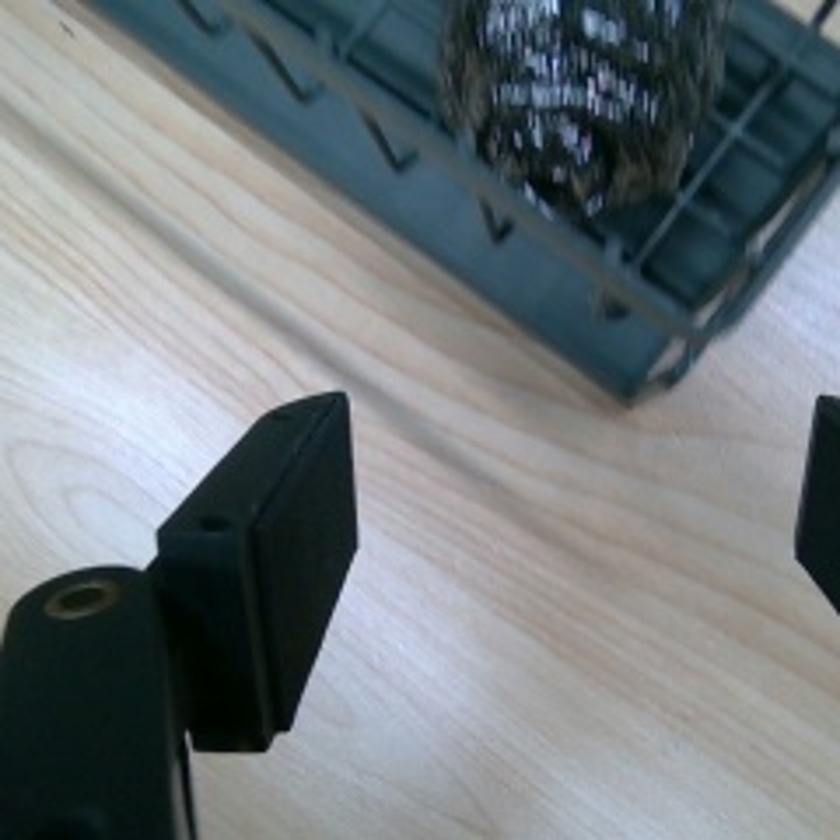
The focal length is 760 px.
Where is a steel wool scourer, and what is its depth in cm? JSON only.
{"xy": [582, 85], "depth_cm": 12.1}
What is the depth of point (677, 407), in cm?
20.7
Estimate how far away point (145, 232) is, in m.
0.217
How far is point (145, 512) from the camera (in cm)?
21.3
